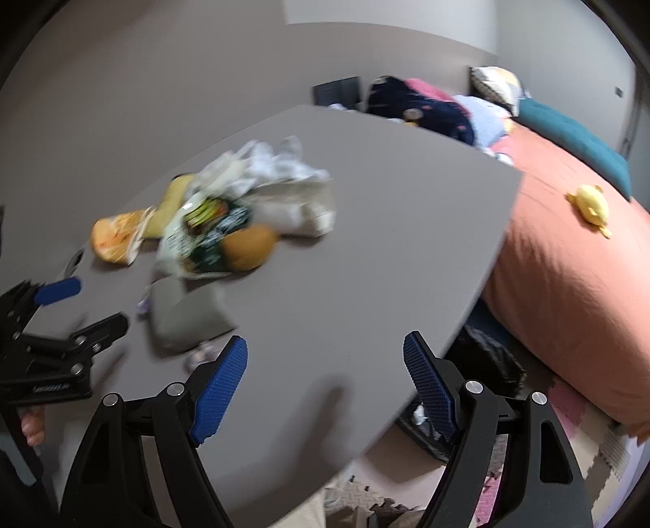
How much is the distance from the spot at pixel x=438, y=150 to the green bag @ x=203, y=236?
~32.2 cm
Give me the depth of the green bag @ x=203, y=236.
It's roughly 19.9 cm from the lens.
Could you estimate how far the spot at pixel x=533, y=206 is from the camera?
59.9 cm.
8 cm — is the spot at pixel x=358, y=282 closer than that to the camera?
No
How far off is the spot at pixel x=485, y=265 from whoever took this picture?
It's about 18.3 cm away.
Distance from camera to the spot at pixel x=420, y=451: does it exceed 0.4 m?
Yes
